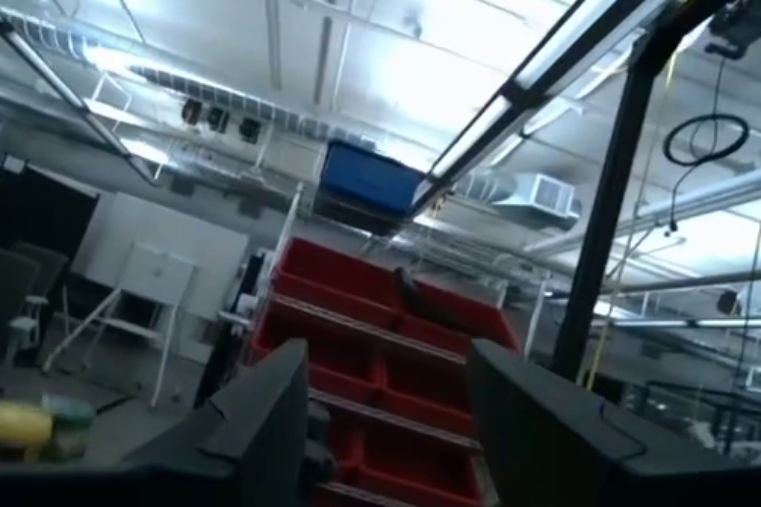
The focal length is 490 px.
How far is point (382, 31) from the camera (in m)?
3.50
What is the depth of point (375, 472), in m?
2.06
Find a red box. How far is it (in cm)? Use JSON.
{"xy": [418, 469], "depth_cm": 216.5}
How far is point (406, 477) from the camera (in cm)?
209.5
